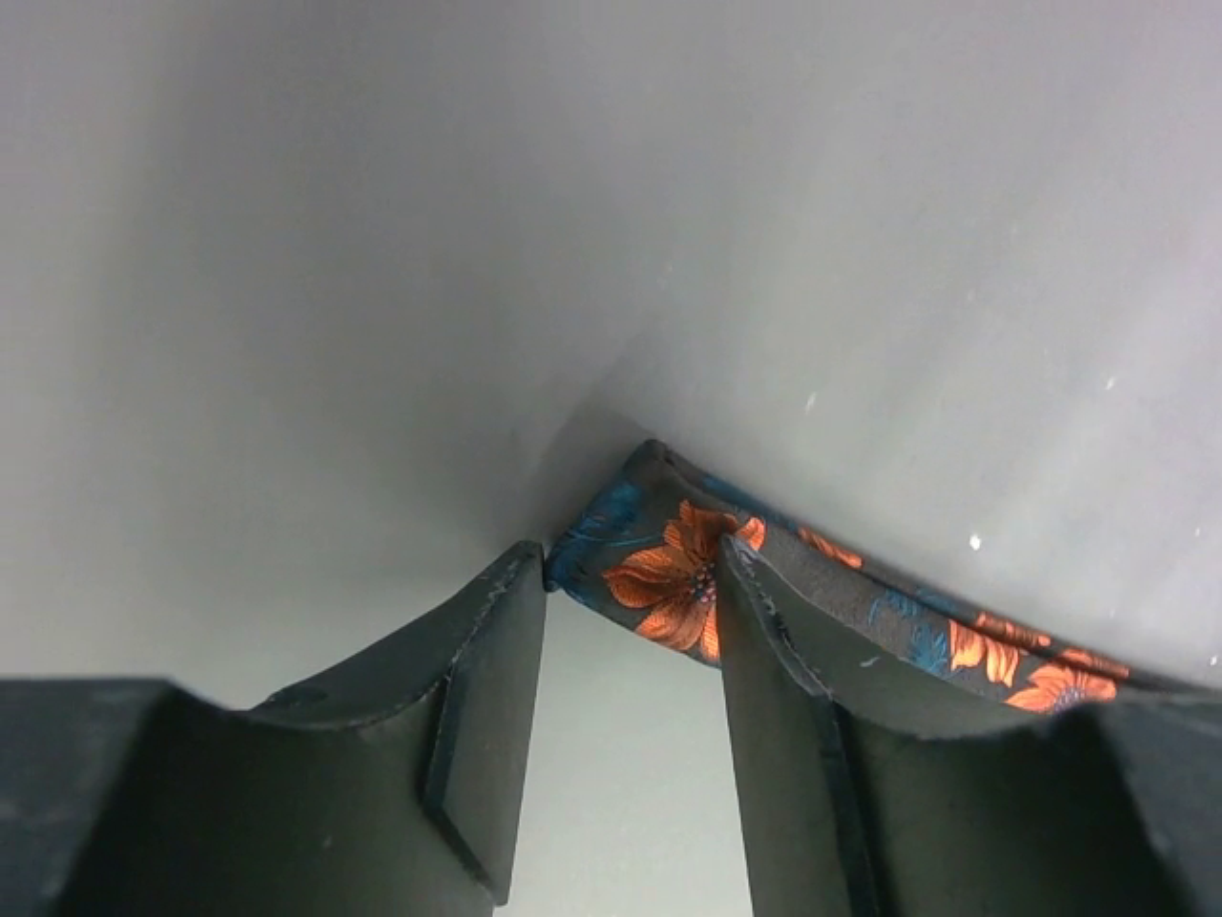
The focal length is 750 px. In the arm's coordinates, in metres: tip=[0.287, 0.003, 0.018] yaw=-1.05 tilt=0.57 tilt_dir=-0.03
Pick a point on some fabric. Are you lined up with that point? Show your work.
Fabric: pixel (638, 554)
Where the gripper would land: (625, 555)
Gap right in the picture ~ 0.001 m
Gap up in the picture ~ 0.002 m
Picture right, in the arm's axes = (cos(yaw), sin(yaw)) = (cos(-1.05), sin(-1.05)) = (0.498, -0.867)
Picture up, in the arm's axes = (-sin(yaw), cos(yaw)) = (0.867, 0.498)
Move = gap right * picture right + gap up * picture up = 0.001 * (0.498, -0.867) + 0.002 * (0.867, 0.498) = (0.002, 0.000) m
Target = tip + move = (0.287, 0.003) + (0.002, 0.000) = (0.289, 0.003) m
Distance to move = sqrt(0.002**2 + 0.000**2) = 0.002 m
Lined up (within 0.02 m)? 0.002 < 0.02, so yes
